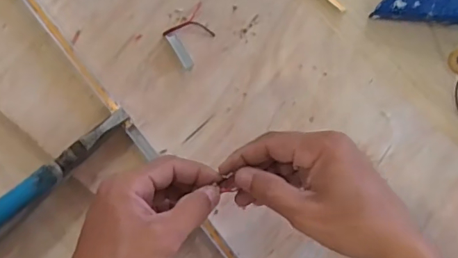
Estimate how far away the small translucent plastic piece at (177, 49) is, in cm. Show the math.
Edge pixels: (170, 34), (190, 68)
Real span ≈ 3.6 cm
Apparent span = √((190 - 170)² + (68 - 34)²) = 39 px
Focal length ≈ 470 px
Distance from the camera = focal length · real span / apparent span = 470 · 3.6 / 39 = 43.4 cm
